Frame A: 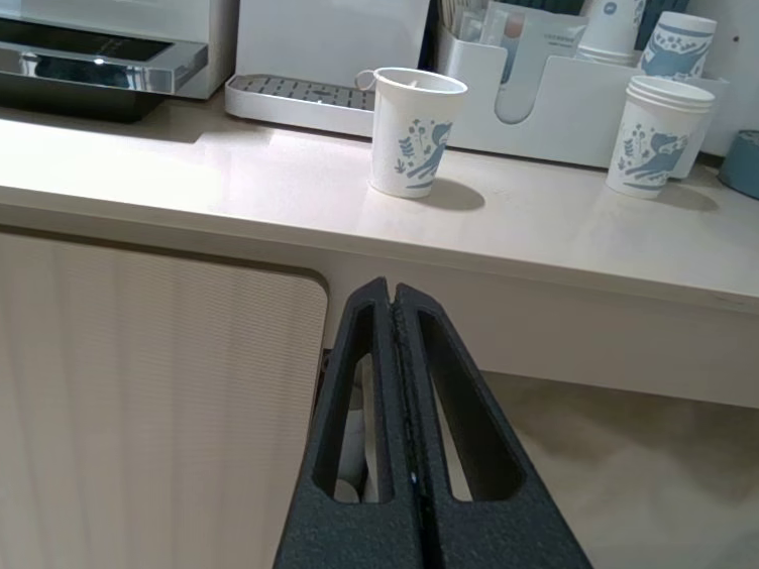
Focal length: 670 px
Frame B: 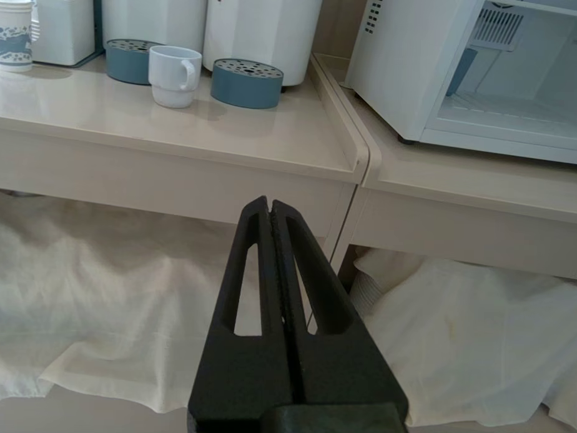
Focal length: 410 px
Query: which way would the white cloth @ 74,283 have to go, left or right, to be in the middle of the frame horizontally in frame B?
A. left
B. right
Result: B.
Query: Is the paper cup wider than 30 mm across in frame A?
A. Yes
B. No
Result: A.
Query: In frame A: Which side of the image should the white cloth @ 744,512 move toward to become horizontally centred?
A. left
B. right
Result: A.
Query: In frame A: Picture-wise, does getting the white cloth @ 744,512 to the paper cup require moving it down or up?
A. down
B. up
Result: B.
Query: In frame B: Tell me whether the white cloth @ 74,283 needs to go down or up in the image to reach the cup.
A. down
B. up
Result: B.
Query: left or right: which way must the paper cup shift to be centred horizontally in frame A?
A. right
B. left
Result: B.
